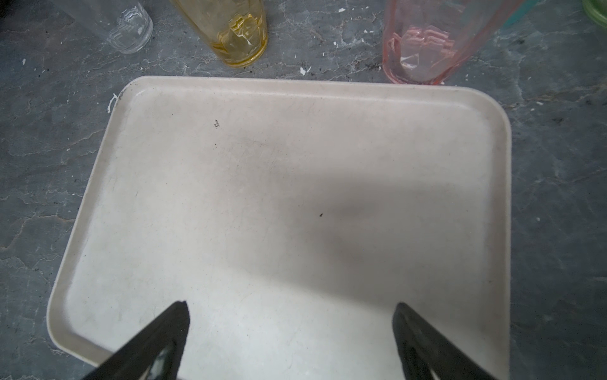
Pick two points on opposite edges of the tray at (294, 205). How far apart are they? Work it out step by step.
Real size ~ 38.7 cm
Edge pixels: (73, 226), (509, 235)
Apparent size = sqrt((509 - 73)**2 + (235 - 226)**2) = 436 px
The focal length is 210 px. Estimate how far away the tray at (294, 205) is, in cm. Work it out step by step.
Distance from the camera = focal length * real size / apparent size = 210 * 38.7 / 436 = 18.6 cm
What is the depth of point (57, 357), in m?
0.213
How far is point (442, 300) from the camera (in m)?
0.155
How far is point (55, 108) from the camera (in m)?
0.288
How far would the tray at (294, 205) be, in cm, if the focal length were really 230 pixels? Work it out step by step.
Distance from the camera = focal length * real size / apparent size = 230 * 38.7 / 436 = 20.4 cm
